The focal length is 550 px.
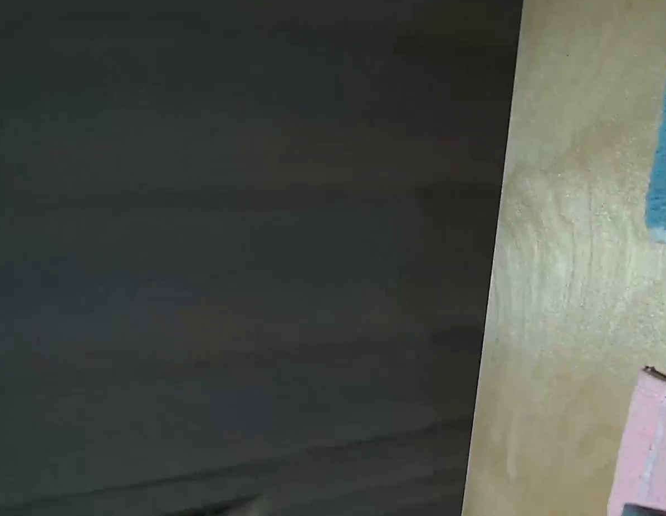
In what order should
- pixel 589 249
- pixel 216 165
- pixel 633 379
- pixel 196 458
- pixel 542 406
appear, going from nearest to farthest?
1. pixel 633 379
2. pixel 589 249
3. pixel 542 406
4. pixel 216 165
5. pixel 196 458

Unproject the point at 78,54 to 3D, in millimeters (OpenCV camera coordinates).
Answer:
(-306, -246, 690)

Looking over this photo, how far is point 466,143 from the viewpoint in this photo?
2.912 feet

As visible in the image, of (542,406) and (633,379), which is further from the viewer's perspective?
(542,406)

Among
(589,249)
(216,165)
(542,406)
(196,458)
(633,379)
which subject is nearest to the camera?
(633,379)

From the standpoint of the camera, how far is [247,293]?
2.774ft

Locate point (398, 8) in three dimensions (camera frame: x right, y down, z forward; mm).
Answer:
(86, -356, 793)

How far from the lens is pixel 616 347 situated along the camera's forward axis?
218 millimetres

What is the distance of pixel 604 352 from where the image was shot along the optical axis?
225mm

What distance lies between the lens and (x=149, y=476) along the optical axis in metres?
0.86

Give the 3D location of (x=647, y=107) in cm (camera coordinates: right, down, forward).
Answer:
(12.2, -6.4, 20.2)

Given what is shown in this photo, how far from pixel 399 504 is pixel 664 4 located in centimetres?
104.2

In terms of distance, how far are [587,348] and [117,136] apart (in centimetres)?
66.3

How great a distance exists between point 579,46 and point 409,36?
617mm

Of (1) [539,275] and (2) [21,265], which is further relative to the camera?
(2) [21,265]

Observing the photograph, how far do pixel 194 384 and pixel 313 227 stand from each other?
303 millimetres

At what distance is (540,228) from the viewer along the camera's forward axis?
0.874ft

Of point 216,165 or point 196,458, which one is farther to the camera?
point 196,458

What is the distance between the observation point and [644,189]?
0.671ft

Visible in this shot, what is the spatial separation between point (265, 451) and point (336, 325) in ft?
0.83

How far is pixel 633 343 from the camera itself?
0.686 ft

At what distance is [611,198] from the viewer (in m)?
0.22

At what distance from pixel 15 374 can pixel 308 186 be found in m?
0.49
